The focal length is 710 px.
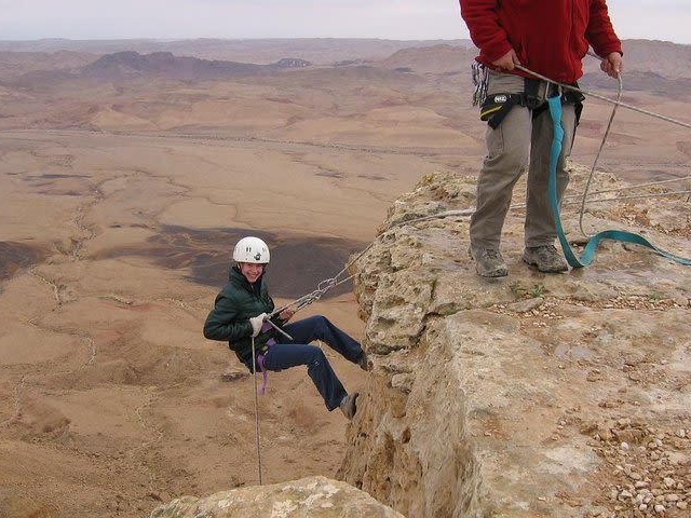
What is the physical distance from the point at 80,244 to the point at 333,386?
1303cm

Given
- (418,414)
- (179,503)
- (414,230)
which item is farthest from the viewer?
(414,230)

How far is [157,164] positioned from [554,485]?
25183 mm

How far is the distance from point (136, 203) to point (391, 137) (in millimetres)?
16790

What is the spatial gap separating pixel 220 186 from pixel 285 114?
749 inches

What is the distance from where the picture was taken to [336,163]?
88.6 ft

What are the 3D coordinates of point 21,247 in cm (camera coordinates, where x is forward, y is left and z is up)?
(1544, 705, 25)

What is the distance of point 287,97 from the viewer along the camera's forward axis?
4892 cm

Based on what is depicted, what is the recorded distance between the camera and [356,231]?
16749mm

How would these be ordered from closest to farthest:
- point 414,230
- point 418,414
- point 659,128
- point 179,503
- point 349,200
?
point 179,503
point 418,414
point 414,230
point 349,200
point 659,128

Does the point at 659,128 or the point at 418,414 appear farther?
the point at 659,128

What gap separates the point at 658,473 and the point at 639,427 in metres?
0.25

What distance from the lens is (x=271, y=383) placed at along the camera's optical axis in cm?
896

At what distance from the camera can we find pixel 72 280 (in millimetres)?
13531

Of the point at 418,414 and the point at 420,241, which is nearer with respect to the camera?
the point at 418,414

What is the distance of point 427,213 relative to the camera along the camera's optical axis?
5.40 meters

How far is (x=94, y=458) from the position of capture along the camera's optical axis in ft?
22.7

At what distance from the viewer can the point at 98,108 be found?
41575 millimetres

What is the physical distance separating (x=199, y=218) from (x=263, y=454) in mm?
11745

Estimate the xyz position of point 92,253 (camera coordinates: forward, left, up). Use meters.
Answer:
(15.31, 5.46, 0.13)

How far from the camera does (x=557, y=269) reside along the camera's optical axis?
13.3ft

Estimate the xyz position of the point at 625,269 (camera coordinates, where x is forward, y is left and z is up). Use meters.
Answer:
(4.23, -1.67, -0.06)

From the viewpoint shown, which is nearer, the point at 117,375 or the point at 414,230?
the point at 414,230
